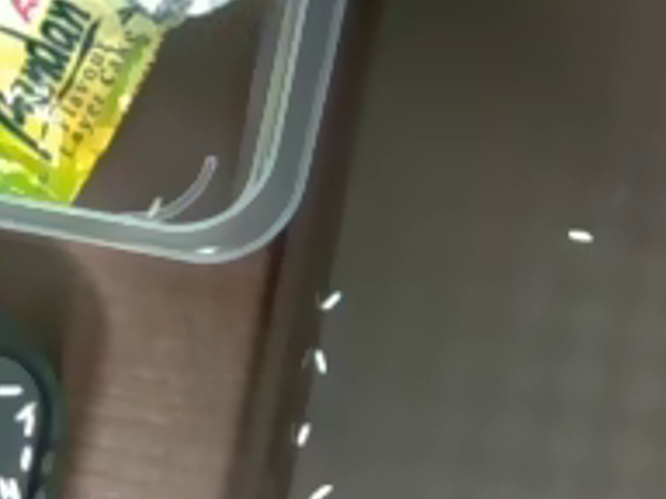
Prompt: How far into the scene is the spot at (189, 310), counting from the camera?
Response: ~303 mm

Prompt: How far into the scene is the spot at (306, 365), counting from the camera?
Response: ~303 mm

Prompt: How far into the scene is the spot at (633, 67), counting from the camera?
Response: ~324 mm

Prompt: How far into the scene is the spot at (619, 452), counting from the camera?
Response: ~311 mm

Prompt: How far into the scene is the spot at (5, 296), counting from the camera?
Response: ~298 mm

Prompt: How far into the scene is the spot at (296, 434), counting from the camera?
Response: ~301 mm

